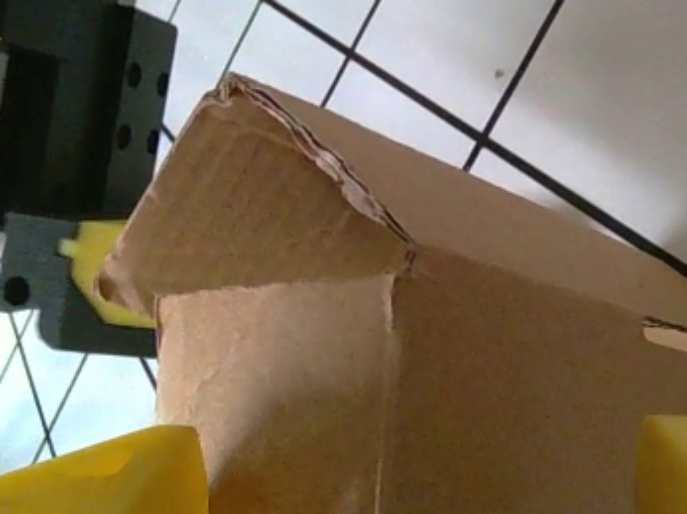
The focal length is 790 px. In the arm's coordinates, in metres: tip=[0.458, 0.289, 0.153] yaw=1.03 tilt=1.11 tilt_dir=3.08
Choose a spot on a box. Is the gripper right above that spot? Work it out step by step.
Box: at (419, 364)
Going straight down, the gripper lands at: (415, 462)
Gap right in the image ≈ 0.009 m
Gap up in the image ≈ 0.008 m
Image right, in the arm's axes = (cos(yaw), sin(yaw)) = (cos(1.03), sin(1.03)) = (0.515, 0.857)
Image up, in the arm's axes = (-sin(yaw), cos(yaw)) = (-0.857, 0.515)
Move = gap right · image right + gap up · image up = 0.009 · (0.515, 0.857) + 0.008 · (-0.857, 0.515) = (-0.002, 0.012) m
Target = tip + move = (0.458, 0.289) + (-0.002, 0.012) = (0.456, 0.301) m
Length of the move = √((-0.002)² + 0.012²) = 0.012 m
Lined up (within 0.02 m)? 0.012 < 0.02, so yes
